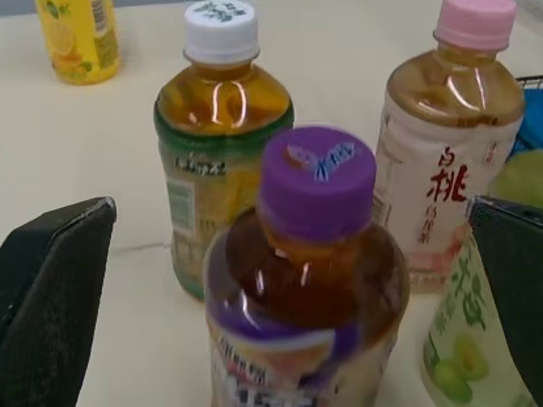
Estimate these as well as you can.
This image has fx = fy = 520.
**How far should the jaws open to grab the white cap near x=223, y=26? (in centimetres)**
Side to side, the width of the white cap near x=223, y=26 is about 2.8 centimeters.

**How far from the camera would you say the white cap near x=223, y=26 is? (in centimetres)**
Along the camera's viewing axis, the white cap near x=223, y=26 is 19.6 centimeters out.

